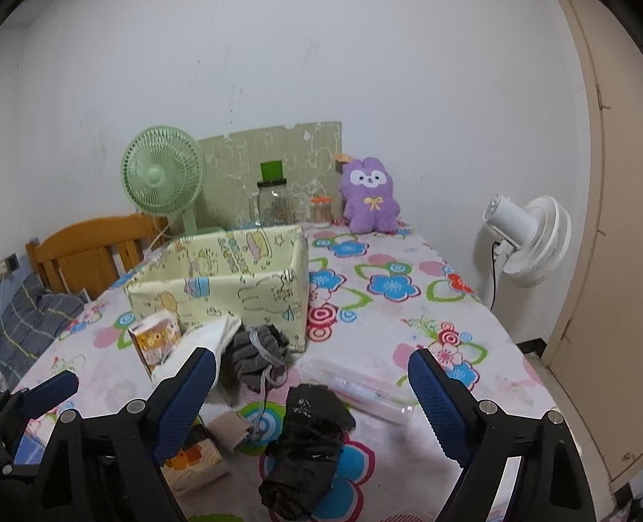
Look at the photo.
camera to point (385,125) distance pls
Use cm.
Approximately 65.9 cm
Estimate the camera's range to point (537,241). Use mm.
Approximately 537 mm
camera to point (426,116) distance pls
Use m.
Approximately 0.643 m
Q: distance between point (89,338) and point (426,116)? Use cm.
Approximately 92.9 cm
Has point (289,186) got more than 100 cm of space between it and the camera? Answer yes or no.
No
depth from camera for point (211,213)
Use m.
Approximately 0.748 m
